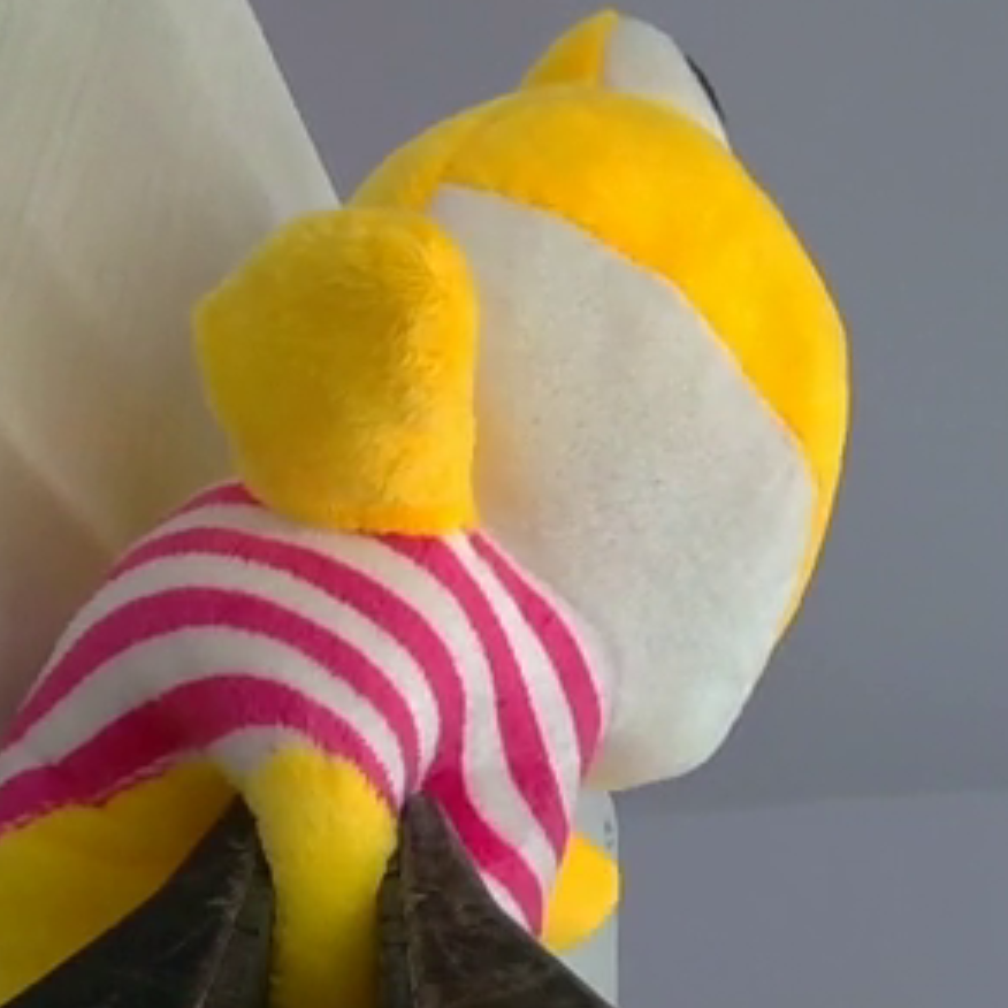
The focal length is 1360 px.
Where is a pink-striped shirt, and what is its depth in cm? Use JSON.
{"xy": [250, 633], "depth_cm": 13.0}
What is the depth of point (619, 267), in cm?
16.1
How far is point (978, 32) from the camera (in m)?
0.441
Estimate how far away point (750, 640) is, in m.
0.172
